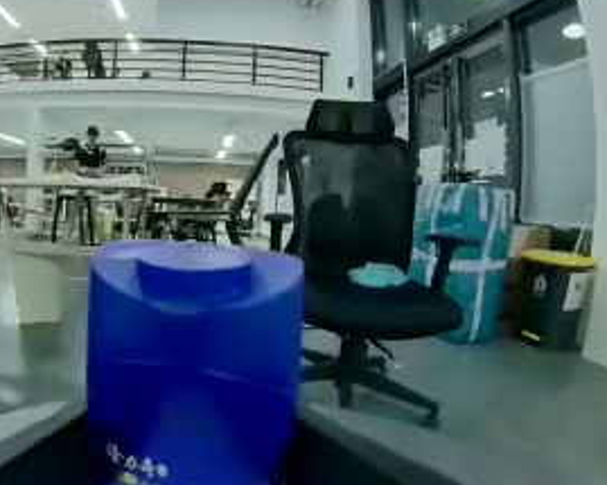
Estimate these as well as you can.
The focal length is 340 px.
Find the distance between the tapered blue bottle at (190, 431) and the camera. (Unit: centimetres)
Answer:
6.4 centimetres
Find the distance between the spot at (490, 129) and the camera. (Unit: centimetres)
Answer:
310.1 centimetres
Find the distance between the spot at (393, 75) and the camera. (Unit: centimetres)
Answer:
436.4 centimetres
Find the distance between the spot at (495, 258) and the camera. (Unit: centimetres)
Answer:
190.4 centimetres
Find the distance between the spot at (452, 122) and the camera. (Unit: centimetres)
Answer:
353.4 centimetres
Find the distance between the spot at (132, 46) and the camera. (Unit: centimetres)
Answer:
470.1 centimetres
